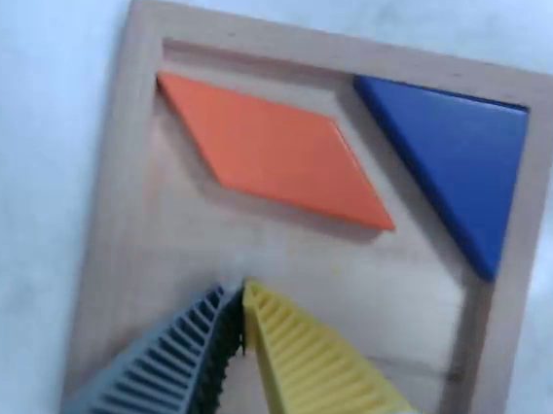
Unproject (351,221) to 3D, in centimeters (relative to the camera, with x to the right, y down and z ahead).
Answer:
(2.1, 0.4, 12.5)

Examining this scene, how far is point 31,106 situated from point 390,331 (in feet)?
0.397

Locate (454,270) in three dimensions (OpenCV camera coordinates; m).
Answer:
(0.052, 0.019, 0.130)

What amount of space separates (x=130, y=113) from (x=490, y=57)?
0.344 feet

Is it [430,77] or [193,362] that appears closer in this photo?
[193,362]

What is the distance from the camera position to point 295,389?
0.287 feet

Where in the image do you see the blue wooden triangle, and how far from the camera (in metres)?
[457,166], 0.124 metres

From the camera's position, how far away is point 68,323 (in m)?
0.124

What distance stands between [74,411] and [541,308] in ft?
0.422

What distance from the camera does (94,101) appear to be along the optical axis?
0.404 feet

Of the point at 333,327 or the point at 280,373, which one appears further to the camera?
the point at 333,327

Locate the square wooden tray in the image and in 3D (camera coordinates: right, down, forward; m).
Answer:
[123,175], at (-0.043, -0.009, 0.124)

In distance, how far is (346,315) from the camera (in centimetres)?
12.9

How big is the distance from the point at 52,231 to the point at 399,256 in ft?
0.326

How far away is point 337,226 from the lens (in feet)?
0.419

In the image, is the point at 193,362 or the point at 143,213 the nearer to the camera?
the point at 193,362

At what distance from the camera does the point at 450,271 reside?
13.0 cm

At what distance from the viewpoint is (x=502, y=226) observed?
0.125m

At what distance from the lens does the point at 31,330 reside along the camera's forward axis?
4.85 inches
